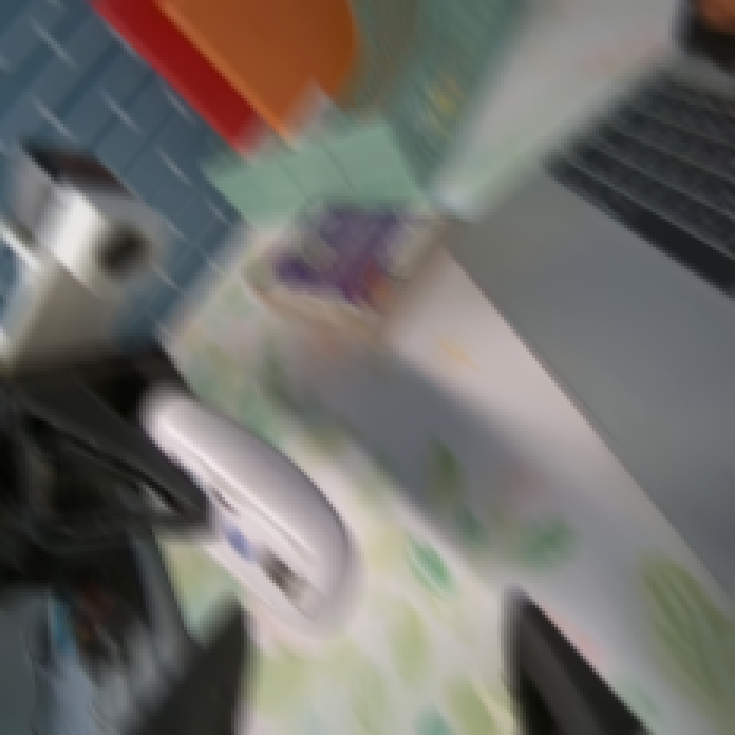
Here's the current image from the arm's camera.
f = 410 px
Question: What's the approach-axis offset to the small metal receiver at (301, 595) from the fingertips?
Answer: around 38 mm

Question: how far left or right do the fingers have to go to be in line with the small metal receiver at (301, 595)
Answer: left by 24 mm

